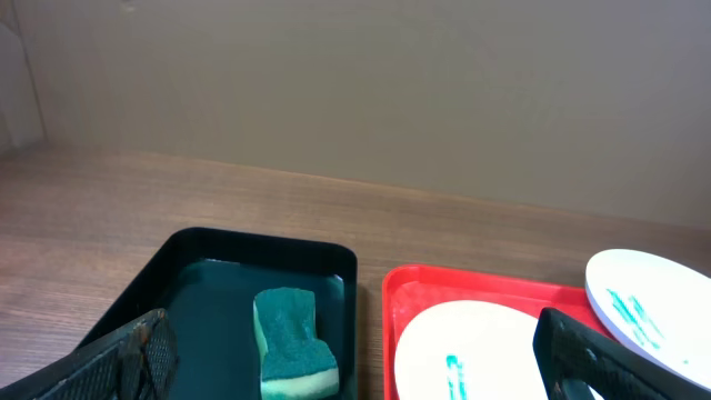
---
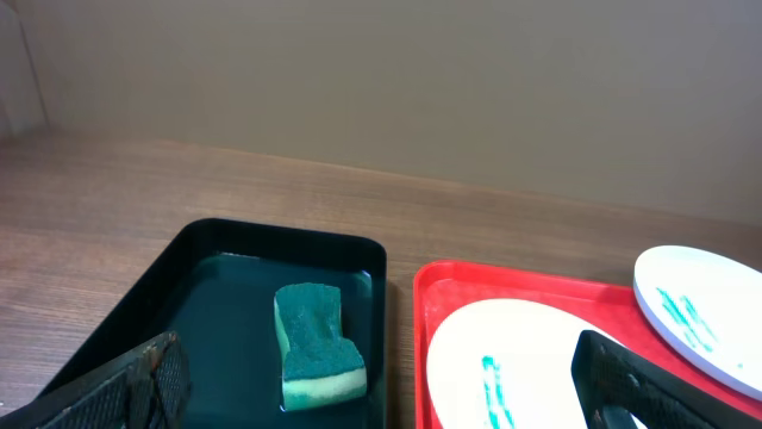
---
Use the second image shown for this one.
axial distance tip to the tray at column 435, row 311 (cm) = 20.7
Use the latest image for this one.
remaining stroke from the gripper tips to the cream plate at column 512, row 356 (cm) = 16.2
